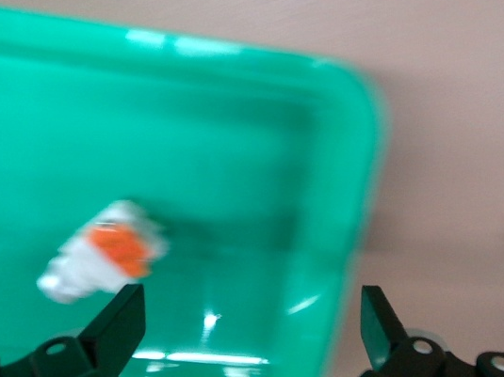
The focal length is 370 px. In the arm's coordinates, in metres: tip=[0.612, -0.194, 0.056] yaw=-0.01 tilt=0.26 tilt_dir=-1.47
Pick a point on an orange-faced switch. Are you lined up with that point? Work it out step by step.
Orange-faced switch: pixel (106, 252)
Going straight down, the gripper lands at: (256, 217)
Offset right in the image ~ -0.084 m
Offset up in the image ~ -0.004 m
Image right, in the arm's axes = (cos(yaw), sin(yaw)) = (cos(-0.01), sin(-0.01)) = (1.000, -0.010)
Image up, in the arm's axes = (-sin(yaw), cos(yaw)) = (0.010, 1.000)
Move = offset right * image right + offset up * image up = -0.084 * (1.000, -0.010) + (-0.004) * (0.010, 1.000) = (-0.084, -0.003) m
New position = tip + move = (0.612, -0.194) + (-0.084, -0.003) = (0.528, -0.197) m
Length of the move = sqrt((-0.084)**2 + (-0.003)**2) = 0.084 m
Lined up (within 0.02 m)? 0.084 >= 0.02, so no
